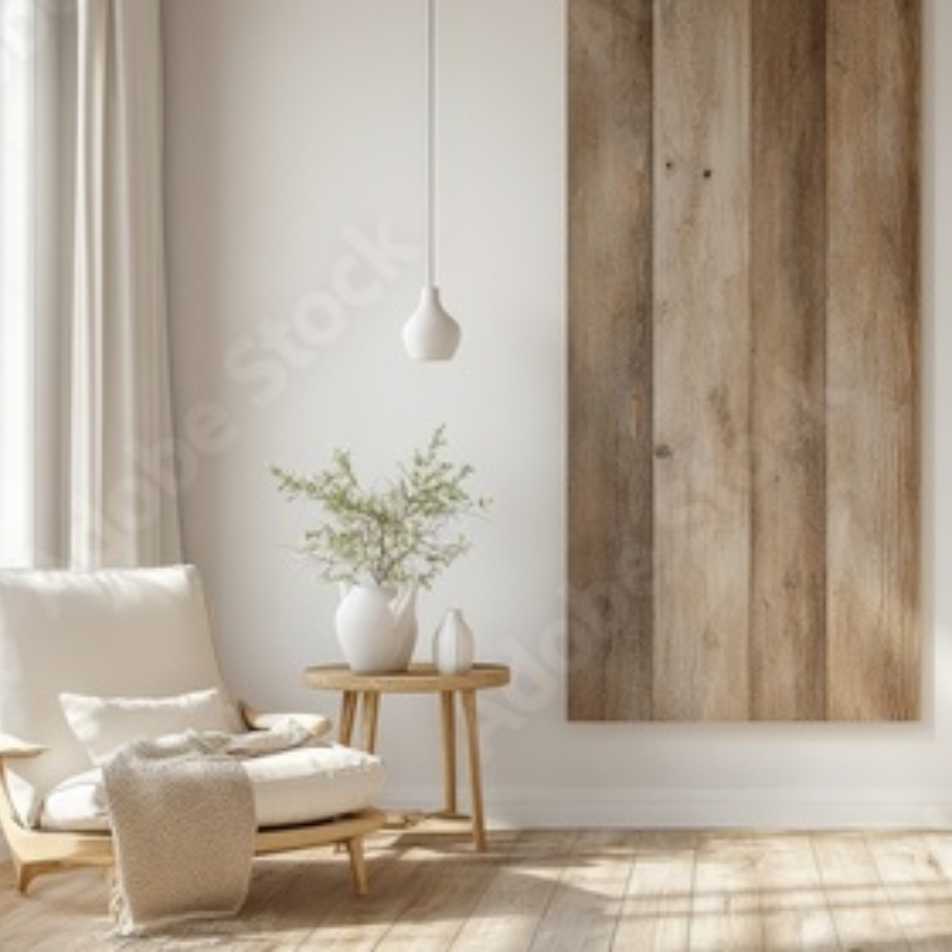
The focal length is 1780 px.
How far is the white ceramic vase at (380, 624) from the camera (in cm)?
507.0
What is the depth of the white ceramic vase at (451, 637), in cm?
507.4
